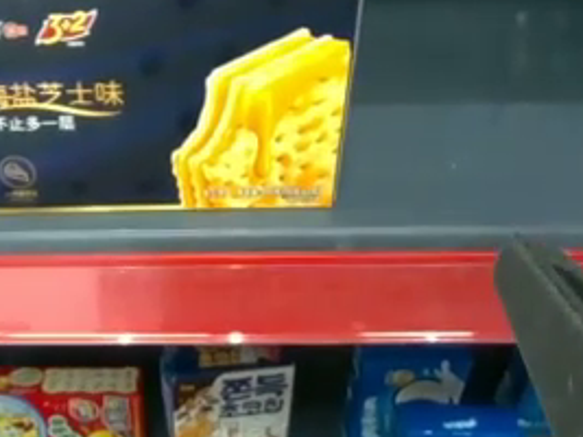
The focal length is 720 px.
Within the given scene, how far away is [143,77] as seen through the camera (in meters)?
0.295

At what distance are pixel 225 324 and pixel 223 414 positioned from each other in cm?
31.9

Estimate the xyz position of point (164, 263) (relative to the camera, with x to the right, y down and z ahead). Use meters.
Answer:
(-0.055, 0.019, 0.307)

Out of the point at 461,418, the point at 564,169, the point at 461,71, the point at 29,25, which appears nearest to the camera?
the point at 29,25

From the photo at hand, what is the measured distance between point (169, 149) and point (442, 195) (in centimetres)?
12.6

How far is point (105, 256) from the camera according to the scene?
0.304 m

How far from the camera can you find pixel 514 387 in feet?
2.221

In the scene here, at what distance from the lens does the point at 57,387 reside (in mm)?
618

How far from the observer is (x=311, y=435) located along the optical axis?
0.710m

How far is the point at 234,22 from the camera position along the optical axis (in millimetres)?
288

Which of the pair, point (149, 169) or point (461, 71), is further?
point (461, 71)

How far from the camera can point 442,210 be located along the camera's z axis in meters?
0.336

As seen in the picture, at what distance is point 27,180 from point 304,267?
131 mm

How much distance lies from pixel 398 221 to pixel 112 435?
0.437m

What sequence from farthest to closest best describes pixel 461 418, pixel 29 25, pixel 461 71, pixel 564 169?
pixel 461 418, pixel 461 71, pixel 564 169, pixel 29 25

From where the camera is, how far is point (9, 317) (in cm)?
30.8

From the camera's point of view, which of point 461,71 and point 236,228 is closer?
point 236,228

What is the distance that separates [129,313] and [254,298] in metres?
0.056

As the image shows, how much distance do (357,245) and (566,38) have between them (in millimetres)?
257

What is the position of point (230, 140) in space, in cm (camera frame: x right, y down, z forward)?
(-2.7, -3.3, 31.5)

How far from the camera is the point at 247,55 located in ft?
0.970

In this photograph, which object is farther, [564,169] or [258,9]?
[564,169]

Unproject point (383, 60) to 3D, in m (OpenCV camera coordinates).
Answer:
(0.052, -0.093, 0.458)
